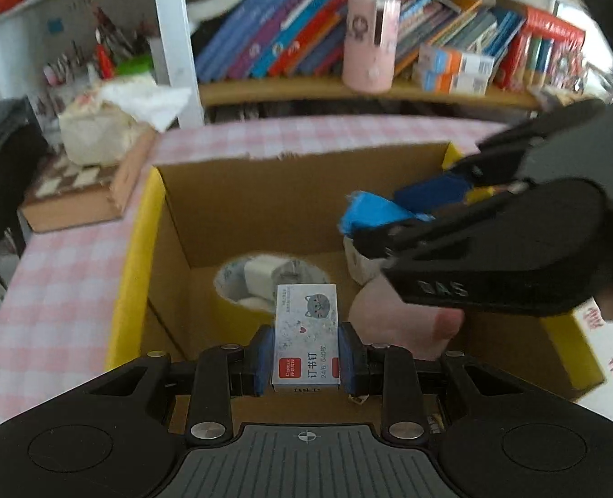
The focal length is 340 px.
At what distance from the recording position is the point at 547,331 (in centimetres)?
15.5

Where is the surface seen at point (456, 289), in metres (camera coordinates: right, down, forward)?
(0.048, 0.013, 0.100)

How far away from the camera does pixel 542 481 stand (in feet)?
0.122

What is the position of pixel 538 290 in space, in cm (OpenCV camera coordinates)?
(6.2, 1.1, 7.5)

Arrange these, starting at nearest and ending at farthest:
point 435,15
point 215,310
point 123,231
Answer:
point 215,310, point 123,231, point 435,15

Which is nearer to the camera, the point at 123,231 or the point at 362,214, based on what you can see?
the point at 362,214

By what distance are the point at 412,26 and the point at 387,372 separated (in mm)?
615

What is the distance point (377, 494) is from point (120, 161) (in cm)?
41.9

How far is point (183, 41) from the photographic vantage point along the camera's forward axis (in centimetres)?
40.2

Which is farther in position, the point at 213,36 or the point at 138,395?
the point at 213,36

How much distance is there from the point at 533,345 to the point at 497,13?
2.267 feet

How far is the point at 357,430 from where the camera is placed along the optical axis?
6.0 cm

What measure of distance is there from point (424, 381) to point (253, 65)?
576 mm

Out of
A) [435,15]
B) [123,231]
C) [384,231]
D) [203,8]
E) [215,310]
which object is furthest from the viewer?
[435,15]

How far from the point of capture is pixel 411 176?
265 mm

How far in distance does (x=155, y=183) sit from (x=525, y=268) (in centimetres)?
22.4

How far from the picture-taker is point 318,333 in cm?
14.8

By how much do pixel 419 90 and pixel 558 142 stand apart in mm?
489

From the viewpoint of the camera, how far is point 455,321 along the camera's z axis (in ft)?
0.600

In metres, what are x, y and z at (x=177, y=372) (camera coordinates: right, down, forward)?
(-0.038, 0.036, 0.090)

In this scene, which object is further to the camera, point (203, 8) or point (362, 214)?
point (203, 8)

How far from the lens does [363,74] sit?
48.5cm

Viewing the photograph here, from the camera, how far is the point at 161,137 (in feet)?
1.597
